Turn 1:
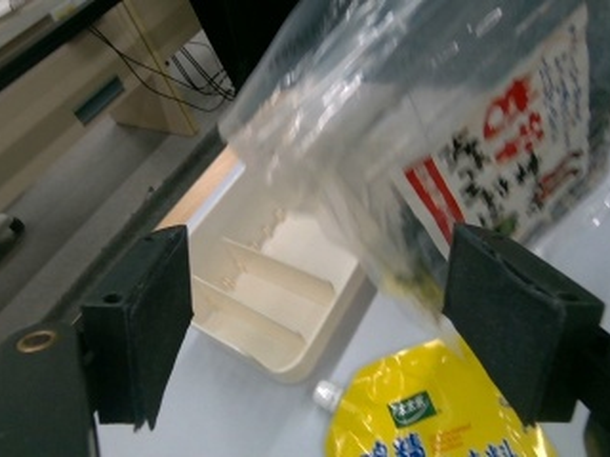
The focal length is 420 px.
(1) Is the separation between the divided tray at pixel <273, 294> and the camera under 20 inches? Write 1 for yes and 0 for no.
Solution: 1
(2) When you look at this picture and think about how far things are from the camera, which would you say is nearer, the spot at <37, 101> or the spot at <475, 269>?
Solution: spot at <475, 269>
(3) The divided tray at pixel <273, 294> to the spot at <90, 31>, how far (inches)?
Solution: 52.0
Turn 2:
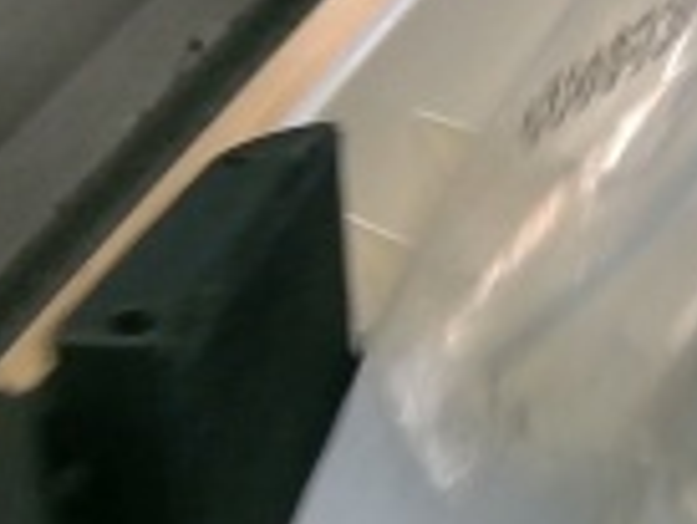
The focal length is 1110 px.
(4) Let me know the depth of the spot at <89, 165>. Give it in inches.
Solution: 63.1
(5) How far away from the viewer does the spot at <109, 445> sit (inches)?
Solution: 3.0
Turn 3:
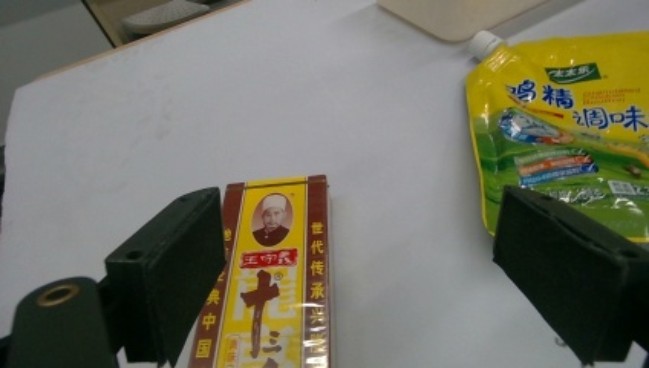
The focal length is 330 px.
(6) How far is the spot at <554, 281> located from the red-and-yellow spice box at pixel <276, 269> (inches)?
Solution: 4.5
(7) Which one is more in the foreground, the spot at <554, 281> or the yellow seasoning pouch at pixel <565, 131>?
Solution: spot at <554, 281>
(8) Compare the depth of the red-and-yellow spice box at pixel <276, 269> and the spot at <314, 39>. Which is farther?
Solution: spot at <314, 39>
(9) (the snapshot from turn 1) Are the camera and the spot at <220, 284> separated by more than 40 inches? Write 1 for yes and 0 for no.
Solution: 0
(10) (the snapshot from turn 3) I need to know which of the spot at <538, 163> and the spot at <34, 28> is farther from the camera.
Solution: spot at <34, 28>
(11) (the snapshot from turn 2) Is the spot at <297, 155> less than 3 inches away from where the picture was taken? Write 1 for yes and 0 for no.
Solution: 0
